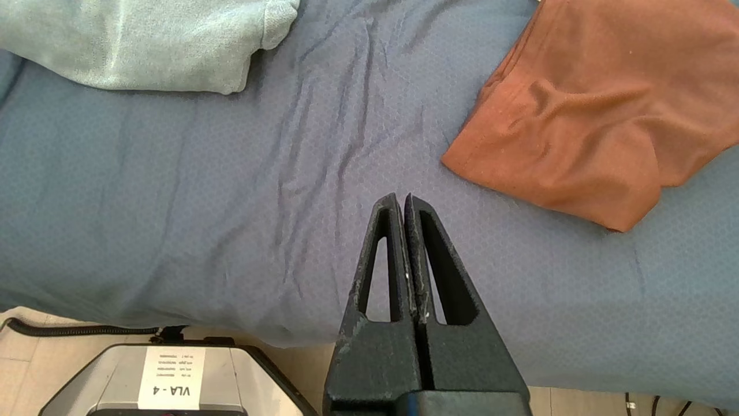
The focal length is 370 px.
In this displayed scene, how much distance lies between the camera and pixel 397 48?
13.47 inches

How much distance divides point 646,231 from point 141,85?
0.453 metres

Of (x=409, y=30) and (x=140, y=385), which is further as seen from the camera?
(x=140, y=385)

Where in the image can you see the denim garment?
(144, 40)

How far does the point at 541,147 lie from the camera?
0.284 m

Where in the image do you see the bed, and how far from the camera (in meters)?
[173,231], 0.326 meters

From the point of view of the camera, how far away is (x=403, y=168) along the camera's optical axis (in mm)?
313

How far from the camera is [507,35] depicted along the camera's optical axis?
13.20 inches

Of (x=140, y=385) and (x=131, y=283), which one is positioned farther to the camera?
(x=140, y=385)

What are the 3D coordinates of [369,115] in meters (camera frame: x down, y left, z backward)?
(-0.083, 0.002, -0.328)

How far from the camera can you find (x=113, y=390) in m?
0.609

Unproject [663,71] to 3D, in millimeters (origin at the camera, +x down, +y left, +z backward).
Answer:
(-100, -209, -265)

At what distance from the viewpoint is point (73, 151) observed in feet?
1.134

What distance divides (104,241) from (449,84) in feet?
1.113

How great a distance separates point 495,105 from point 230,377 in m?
0.575

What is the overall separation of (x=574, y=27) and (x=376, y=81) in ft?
0.540

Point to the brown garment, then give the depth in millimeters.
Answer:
[594,110], 273 millimeters

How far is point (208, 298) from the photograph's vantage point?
1.068 feet

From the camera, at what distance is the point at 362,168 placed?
1.038 feet

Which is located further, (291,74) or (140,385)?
(140,385)
